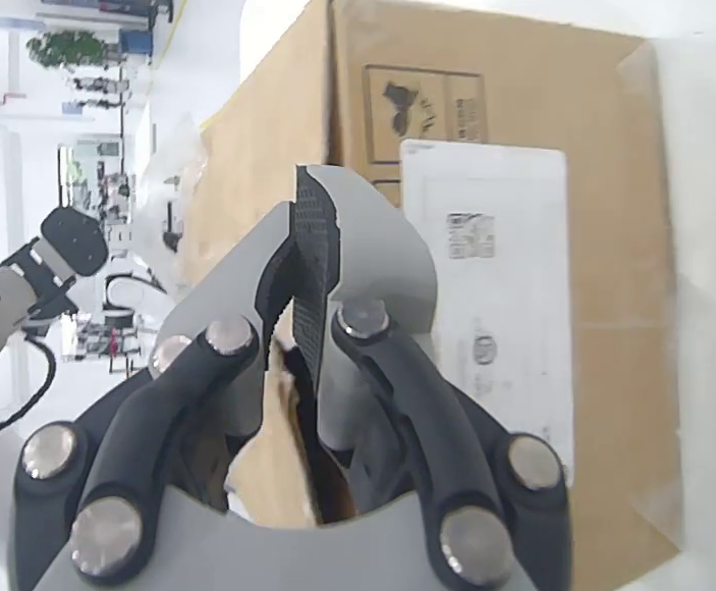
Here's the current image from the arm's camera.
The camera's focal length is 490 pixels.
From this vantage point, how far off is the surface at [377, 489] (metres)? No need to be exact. 0.09
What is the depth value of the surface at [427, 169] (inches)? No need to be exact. 7
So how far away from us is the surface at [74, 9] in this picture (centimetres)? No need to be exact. 466
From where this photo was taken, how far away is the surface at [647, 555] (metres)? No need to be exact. 0.24
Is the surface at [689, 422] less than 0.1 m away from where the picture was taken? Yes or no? No.
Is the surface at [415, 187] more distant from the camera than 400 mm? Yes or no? No.
